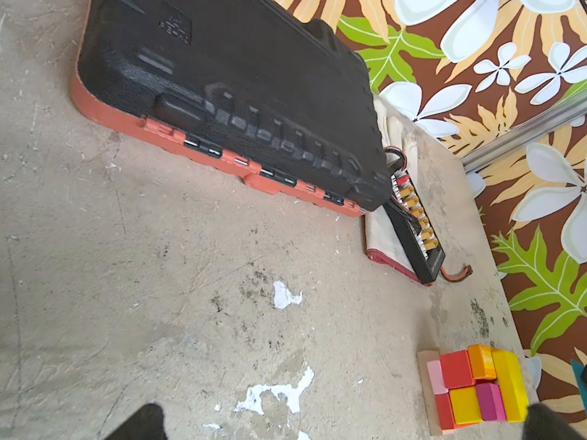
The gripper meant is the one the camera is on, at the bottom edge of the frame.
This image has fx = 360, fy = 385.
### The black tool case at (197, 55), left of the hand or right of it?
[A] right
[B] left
B

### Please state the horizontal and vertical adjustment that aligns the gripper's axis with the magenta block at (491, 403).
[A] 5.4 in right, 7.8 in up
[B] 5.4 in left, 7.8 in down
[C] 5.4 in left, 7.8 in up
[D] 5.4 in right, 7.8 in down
D

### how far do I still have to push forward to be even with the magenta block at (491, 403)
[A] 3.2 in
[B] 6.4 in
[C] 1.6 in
B

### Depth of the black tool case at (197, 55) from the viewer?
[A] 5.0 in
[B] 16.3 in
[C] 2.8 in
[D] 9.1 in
D

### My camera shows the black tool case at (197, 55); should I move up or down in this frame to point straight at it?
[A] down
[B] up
B

